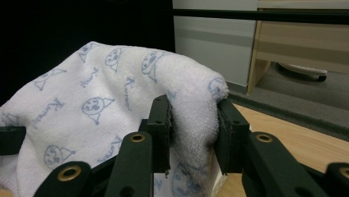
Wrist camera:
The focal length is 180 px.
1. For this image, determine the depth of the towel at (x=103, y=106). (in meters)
Roughly 0.143 m.
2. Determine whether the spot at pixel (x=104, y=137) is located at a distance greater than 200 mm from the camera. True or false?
False.
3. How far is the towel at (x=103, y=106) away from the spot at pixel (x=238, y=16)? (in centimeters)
Roughly 98.0 cm.
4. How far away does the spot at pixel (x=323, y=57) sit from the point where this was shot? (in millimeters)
Roughly 1075 mm.
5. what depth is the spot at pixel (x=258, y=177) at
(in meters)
Roughly 0.065 m.
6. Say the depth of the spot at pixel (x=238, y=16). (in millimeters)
Roughly 929 mm.
